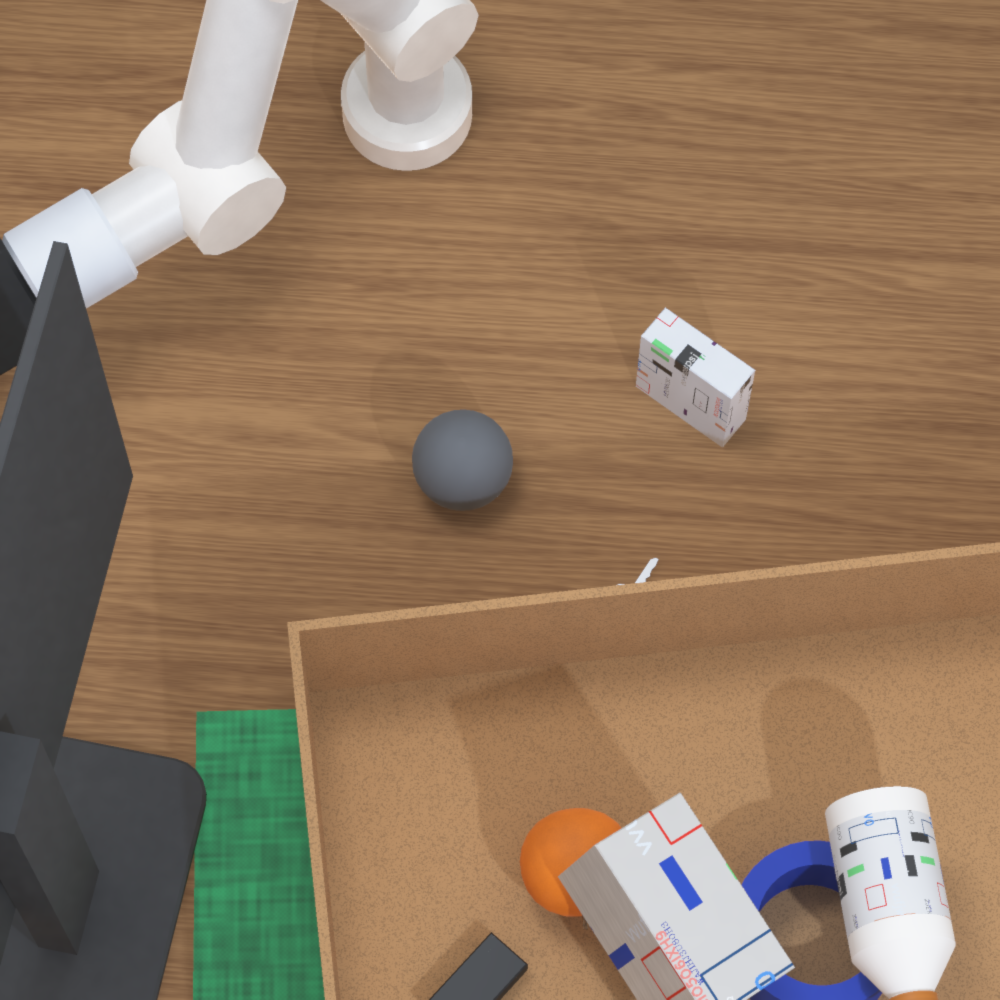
What's the z-distance of the box seen at x=674, y=911 from the camera?
(A) 1.8m (B) 1.1m
=> (A) 1.8m
Depth to the ball seen at x=462, y=460, please.
(A) 3.9m (B) 2.7m (C) 2.0m
=> (C) 2.0m
I need to know: is the spot at pixel x=114, y=364 over 0.9m from the camera?
(A) No (B) Yes
=> (B) Yes
